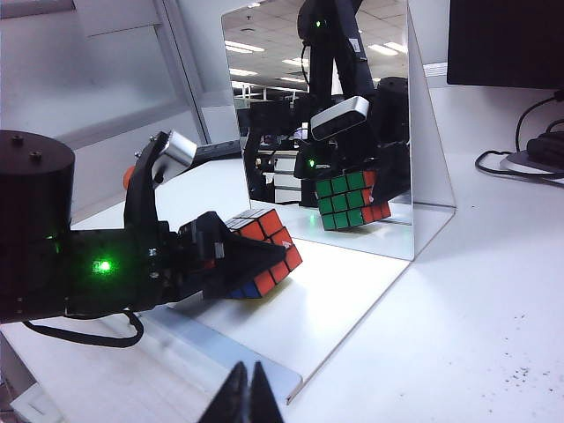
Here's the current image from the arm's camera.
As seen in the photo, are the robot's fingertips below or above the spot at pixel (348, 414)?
Above.
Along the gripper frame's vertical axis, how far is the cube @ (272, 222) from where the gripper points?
Down by 103 mm.
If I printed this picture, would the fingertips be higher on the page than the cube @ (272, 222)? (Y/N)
N.
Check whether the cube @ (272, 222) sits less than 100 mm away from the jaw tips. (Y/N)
N.
